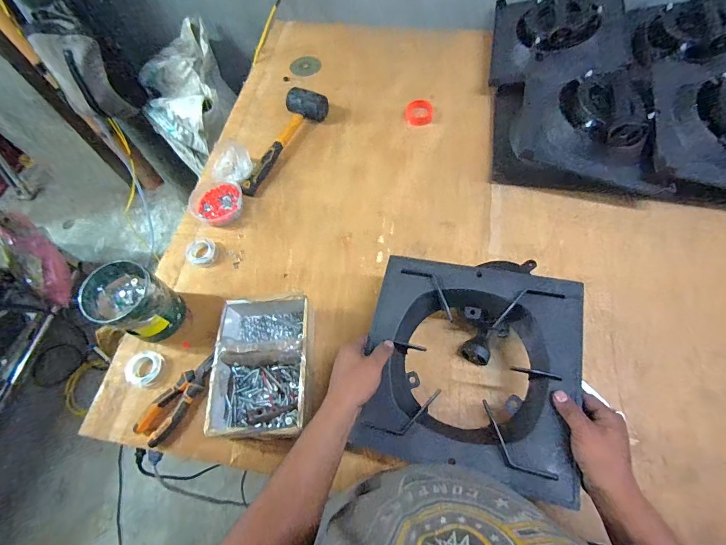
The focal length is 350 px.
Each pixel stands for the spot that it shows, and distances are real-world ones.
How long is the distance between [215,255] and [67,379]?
1200 millimetres

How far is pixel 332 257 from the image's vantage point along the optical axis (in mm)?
739

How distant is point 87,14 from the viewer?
1.025 meters

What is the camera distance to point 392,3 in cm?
102.1

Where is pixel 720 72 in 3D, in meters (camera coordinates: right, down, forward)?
(0.722, -0.403, 0.717)

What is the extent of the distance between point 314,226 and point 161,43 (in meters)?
0.972

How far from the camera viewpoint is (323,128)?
2.925 ft

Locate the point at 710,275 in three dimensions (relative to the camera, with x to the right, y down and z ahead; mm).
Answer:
(670, 6, 685)

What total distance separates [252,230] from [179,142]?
718 mm

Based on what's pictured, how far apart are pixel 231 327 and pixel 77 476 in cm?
116.0

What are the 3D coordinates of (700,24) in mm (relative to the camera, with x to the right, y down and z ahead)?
(766, -563, 805)

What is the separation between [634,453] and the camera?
1.826ft

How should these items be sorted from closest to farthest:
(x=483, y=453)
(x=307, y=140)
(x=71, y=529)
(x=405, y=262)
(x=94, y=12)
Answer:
(x=483, y=453) < (x=405, y=262) < (x=307, y=140) < (x=94, y=12) < (x=71, y=529)

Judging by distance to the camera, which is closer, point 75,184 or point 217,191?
point 217,191

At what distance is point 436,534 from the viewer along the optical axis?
10.70 inches

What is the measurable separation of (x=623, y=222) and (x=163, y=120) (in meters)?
1.346

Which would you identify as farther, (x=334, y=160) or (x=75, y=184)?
(x=75, y=184)

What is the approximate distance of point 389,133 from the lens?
0.887 m

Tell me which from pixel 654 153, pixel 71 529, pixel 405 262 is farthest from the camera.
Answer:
pixel 71 529

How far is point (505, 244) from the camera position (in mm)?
731

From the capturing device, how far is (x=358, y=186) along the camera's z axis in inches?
32.10

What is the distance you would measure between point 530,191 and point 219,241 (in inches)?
26.96

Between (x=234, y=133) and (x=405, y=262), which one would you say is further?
(x=234, y=133)
